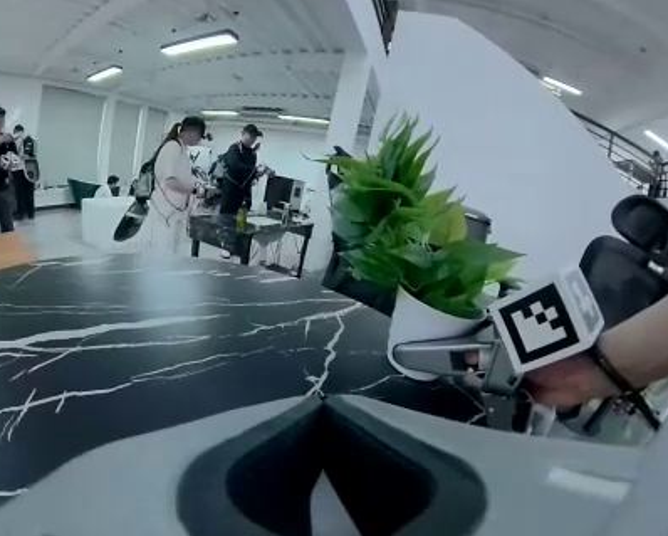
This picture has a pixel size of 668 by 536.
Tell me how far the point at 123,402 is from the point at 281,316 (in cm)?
23.1

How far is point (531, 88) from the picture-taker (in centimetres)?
241.6

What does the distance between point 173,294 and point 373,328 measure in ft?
1.02

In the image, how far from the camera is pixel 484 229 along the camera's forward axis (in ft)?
7.78

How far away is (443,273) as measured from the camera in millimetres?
249

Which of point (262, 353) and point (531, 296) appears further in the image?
point (262, 353)

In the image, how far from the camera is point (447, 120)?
283.1 cm

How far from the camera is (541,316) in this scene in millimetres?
168

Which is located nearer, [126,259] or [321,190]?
[126,259]

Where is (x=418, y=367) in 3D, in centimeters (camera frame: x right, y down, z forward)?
(8.6, 10.0, 24.0)

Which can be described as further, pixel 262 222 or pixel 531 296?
pixel 262 222

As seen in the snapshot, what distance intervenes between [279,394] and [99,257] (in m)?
0.43

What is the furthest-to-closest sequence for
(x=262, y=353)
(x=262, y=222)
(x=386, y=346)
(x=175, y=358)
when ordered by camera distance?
(x=262, y=222), (x=386, y=346), (x=262, y=353), (x=175, y=358)

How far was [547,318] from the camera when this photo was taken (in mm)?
164

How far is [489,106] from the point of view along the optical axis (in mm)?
2636

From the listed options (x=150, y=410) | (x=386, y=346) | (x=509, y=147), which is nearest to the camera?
(x=150, y=410)

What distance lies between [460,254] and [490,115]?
11.780ft

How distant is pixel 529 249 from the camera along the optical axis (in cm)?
282.5

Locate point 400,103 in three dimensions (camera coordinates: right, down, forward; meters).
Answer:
(0.882, -2.169, 2.976)

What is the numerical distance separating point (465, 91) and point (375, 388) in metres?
3.78

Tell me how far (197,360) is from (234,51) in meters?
4.20

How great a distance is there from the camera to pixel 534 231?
9.063ft

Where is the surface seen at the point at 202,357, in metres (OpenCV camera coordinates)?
(-0.139, 0.094, 0.239)
